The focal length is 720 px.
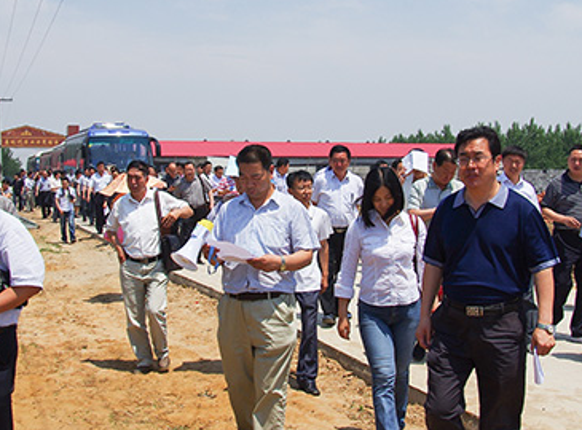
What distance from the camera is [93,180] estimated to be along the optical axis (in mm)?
23213

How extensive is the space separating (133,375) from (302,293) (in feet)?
6.67

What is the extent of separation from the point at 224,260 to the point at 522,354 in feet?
6.19

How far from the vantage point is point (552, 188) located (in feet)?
24.9

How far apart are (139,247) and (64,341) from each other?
236 cm

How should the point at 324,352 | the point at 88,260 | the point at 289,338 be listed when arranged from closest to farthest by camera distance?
the point at 289,338 → the point at 324,352 → the point at 88,260

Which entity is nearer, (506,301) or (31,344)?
(506,301)

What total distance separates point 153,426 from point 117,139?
22246 mm

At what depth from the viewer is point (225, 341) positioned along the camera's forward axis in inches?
188

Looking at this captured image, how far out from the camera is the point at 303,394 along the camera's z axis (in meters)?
6.44

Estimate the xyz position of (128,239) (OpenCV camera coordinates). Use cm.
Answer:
(-162, 24, 723)

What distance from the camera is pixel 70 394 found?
6.67 metres

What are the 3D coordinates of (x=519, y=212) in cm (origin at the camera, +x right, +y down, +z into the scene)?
(123, -1, 391)

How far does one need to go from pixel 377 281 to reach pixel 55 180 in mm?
23682

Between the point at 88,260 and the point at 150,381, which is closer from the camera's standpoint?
the point at 150,381

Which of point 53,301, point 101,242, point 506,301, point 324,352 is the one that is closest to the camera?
point 506,301

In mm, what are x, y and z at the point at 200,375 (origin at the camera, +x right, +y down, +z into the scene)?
(-891, 1566, 7187)

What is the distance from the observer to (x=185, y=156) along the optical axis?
42749 millimetres

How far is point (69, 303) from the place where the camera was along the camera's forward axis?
11.4m

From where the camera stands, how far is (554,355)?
273 inches

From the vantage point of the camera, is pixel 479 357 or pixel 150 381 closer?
pixel 479 357

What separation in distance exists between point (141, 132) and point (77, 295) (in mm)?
15836

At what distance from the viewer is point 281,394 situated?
182 inches
